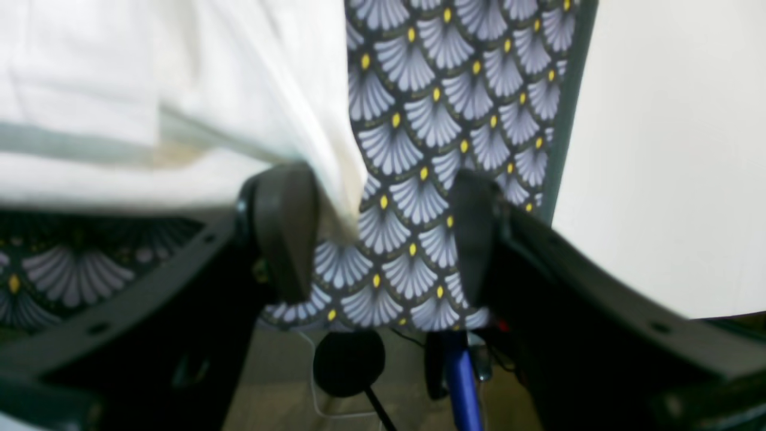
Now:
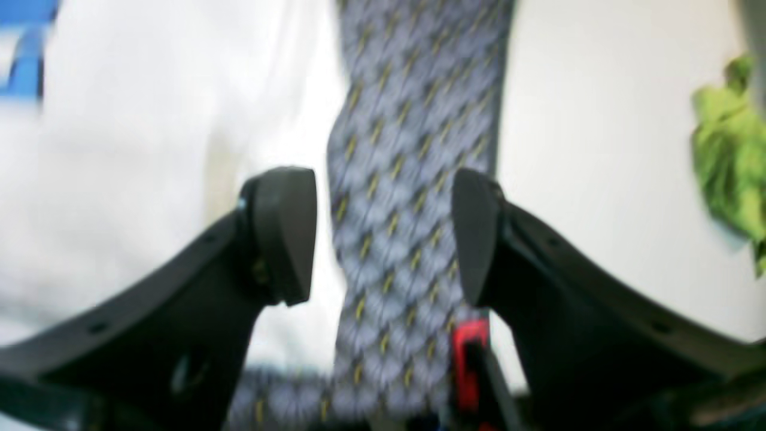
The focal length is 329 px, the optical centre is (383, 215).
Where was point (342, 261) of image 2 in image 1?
[359, 135]
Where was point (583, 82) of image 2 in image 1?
out of view
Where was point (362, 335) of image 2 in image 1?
[381, 238]
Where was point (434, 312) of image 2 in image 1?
hidden
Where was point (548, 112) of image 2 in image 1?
out of view
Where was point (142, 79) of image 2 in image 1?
out of view
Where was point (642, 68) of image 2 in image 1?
out of view
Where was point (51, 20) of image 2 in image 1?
out of view
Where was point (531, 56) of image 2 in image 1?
out of view
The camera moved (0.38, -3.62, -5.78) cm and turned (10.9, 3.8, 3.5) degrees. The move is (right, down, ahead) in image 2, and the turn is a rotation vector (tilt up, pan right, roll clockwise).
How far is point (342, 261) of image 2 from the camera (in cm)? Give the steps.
Same point in image 1: (359, 135)
Lens distortion: small
Without the rotation = (359, 135) rotated by (-10.9, -3.8, -3.5) degrees = (335, 201)
Shift in y = 201 - 261 = -60 px
Pixels from centre = 201 - 215 = -14 px
Depth = (focal length * move down - pixels from centre * move ahead) / shift = (329 * (-3.62) - (-14) * (-5.78)) / (-60) = (-1190.98 - 80.92) / (-60) = -1271.9 / (-60) = 21.2 cm
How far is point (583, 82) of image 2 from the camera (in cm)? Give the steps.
Same point in image 1: out of view, so can't triangulate
Depth by eye ~ 34.4 cm
